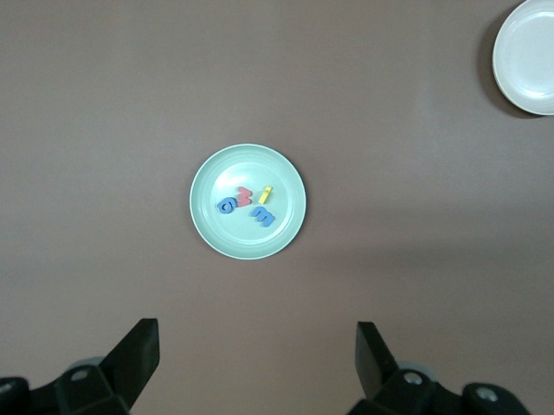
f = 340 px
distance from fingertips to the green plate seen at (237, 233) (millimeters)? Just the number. 440
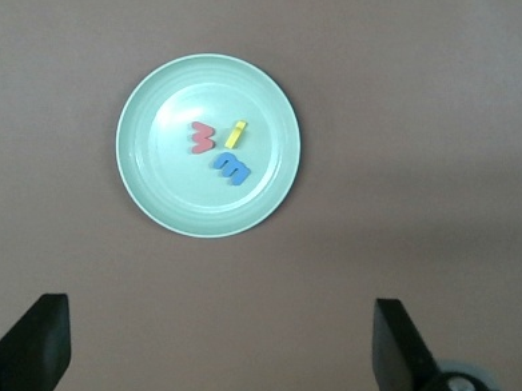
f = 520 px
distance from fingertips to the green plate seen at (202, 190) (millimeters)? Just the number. 418
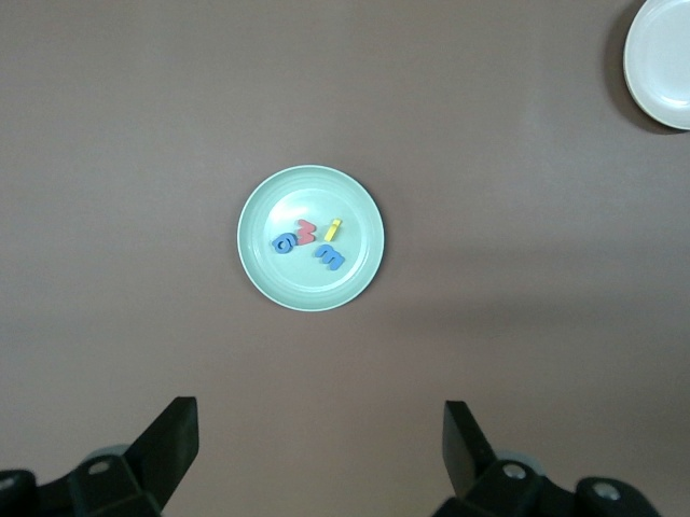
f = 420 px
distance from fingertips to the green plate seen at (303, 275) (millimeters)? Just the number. 434
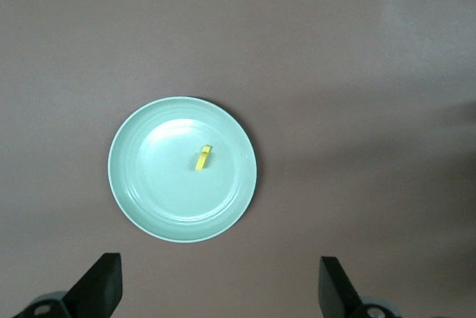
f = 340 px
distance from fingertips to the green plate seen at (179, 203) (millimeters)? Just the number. 321
